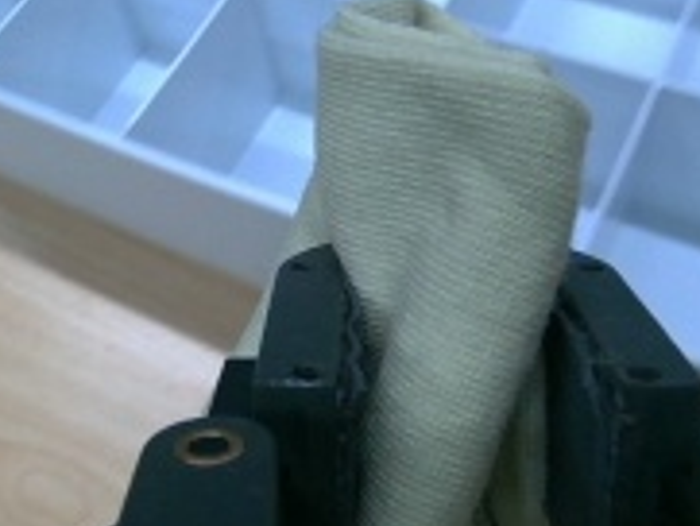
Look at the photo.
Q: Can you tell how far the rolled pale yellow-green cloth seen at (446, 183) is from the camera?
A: roughly 8.5 centimeters
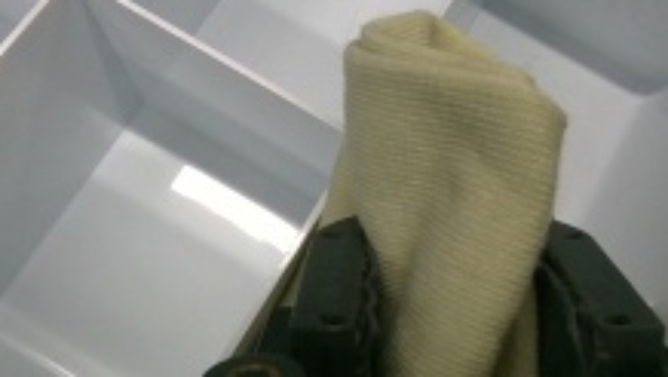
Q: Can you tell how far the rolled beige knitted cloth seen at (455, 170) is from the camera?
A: roughly 8.5 centimeters
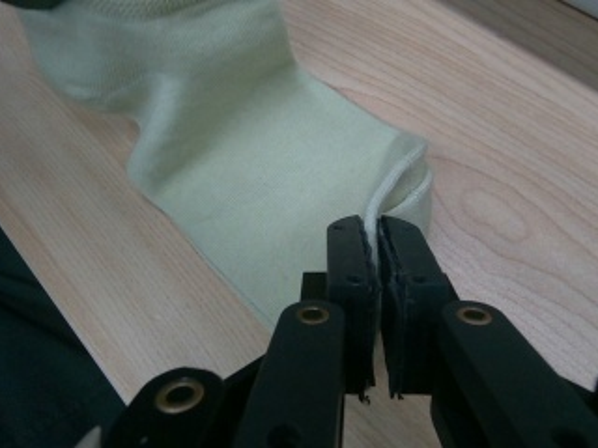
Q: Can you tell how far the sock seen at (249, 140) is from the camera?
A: roughly 15.2 centimeters
